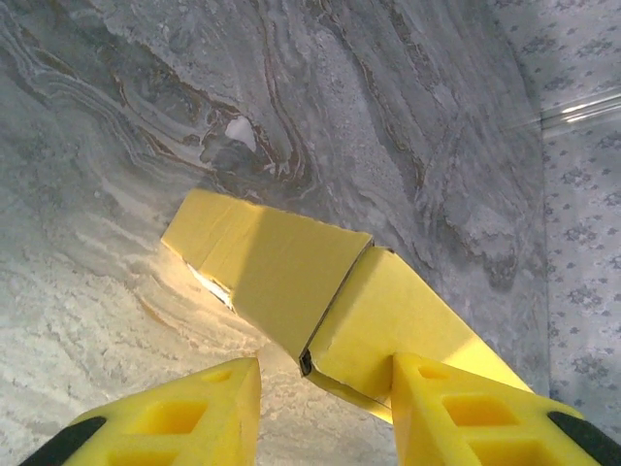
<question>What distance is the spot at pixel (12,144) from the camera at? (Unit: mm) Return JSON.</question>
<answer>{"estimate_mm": 147}</answer>
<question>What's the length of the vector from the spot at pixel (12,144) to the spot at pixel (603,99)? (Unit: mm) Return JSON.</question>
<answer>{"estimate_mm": 891}</answer>
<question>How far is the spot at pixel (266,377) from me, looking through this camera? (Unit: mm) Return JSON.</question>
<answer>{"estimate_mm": 217}</answer>
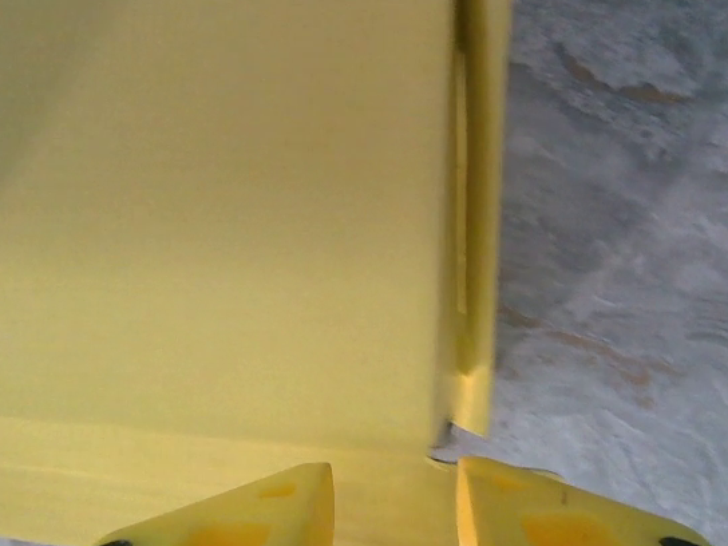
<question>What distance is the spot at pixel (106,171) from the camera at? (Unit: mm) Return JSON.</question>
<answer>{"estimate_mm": 134}</answer>
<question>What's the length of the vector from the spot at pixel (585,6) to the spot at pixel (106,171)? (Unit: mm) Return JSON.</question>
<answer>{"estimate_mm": 138}</answer>
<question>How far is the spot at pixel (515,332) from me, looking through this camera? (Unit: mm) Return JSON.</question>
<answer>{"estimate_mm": 152}</answer>
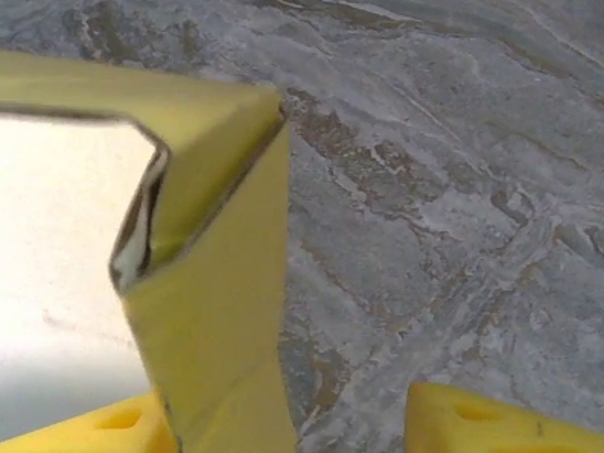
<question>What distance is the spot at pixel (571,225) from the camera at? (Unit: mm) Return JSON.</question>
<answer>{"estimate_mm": 345}</answer>
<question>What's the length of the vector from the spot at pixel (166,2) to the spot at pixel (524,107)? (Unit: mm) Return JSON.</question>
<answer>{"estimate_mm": 252}</answer>
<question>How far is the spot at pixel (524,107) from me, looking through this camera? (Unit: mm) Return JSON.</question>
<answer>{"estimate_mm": 370}</answer>
